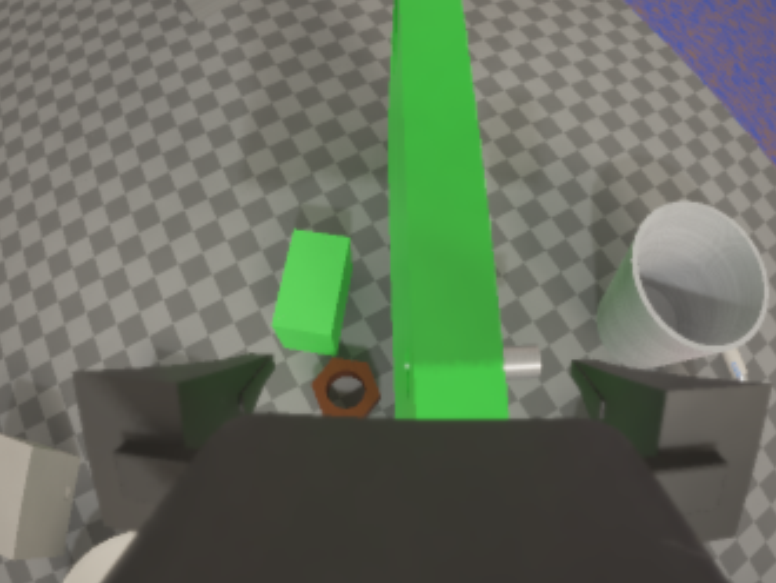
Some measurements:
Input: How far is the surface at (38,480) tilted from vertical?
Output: 1°
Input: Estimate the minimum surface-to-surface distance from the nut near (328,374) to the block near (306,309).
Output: 5 millimetres
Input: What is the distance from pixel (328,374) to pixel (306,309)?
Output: 39 millimetres
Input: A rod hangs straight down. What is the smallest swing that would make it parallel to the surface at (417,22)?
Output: 90°
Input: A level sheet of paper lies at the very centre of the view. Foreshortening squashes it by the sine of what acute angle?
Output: 69°
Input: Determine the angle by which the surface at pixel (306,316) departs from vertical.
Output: 90°
